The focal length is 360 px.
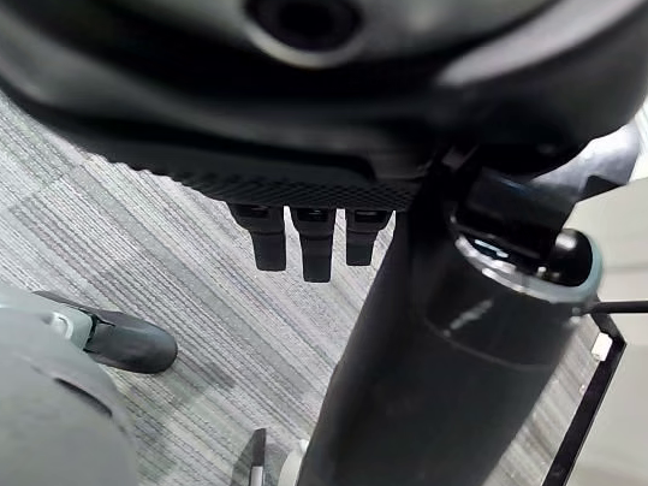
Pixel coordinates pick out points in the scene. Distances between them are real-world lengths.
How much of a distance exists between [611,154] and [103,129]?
0.083 meters

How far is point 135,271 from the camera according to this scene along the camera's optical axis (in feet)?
1.850

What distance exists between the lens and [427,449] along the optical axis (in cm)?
7.8

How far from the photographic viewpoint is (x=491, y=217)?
0.068 m

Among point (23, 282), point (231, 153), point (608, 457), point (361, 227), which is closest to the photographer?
point (231, 153)

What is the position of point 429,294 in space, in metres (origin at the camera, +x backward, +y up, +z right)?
(-0.070, -0.010, 0.021)

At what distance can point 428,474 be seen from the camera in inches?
3.17

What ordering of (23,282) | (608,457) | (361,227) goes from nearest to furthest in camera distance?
(361,227) < (23,282) < (608,457)

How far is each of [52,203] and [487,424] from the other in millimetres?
626

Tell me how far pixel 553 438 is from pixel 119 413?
98.0 cm

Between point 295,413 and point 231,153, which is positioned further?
point 295,413

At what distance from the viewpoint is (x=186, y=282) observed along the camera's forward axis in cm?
58.4

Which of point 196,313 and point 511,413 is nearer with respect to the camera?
point 511,413

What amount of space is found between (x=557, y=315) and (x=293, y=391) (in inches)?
23.88

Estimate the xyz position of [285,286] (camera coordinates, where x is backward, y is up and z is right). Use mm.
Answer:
(-634, -76, -65)

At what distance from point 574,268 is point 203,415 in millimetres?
603

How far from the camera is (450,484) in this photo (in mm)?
80

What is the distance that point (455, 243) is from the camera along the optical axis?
66 mm

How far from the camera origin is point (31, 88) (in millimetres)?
58

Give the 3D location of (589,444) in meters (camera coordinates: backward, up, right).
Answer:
(-0.805, -0.497, 0.655)

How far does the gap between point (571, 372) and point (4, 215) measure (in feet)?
3.810

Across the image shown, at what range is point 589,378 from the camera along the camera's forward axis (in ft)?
2.902

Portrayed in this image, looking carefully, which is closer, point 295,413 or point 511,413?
point 511,413
